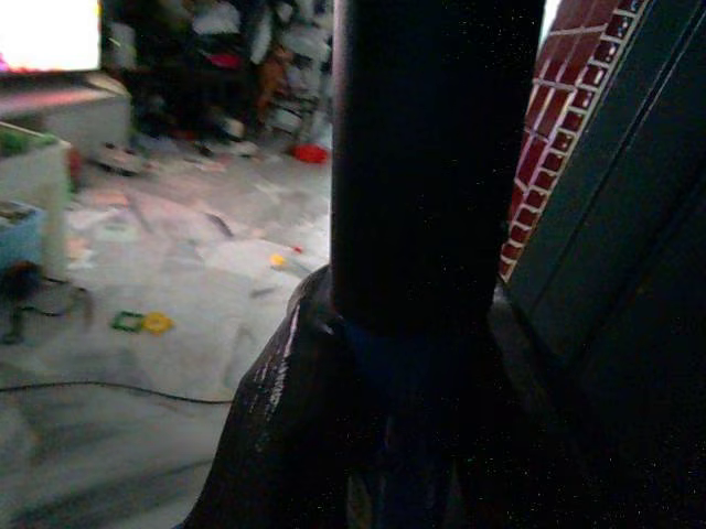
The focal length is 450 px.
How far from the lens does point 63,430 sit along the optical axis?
33.45 inches

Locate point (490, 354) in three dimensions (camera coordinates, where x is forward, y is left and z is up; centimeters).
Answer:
(6.4, -2.0, -1.3)

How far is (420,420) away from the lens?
67 mm

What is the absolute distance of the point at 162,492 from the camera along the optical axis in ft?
2.63

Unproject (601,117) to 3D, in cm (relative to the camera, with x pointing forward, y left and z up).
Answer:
(38.6, -21.6, 12.5)

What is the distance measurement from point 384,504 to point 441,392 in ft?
0.08

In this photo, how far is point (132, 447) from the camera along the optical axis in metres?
0.85

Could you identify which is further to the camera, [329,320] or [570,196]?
[570,196]

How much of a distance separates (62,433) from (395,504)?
0.99 m

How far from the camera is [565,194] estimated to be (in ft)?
1.38

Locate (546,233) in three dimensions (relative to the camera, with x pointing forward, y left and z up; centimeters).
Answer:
(43.9, -19.1, 2.8)

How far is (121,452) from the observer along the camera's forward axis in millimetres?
843

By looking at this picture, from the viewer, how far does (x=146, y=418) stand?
3.003 ft

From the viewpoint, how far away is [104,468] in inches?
31.96

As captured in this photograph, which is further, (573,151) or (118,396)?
(118,396)

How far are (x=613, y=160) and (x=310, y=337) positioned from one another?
0.41 metres

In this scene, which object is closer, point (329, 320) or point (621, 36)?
point (329, 320)

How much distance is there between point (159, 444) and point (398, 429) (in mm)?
951

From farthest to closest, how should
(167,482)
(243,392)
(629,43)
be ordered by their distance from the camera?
(167,482) → (629,43) → (243,392)

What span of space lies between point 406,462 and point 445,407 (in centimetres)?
1.2

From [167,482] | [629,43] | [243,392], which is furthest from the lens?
[167,482]

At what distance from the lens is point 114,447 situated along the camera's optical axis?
33.29 inches
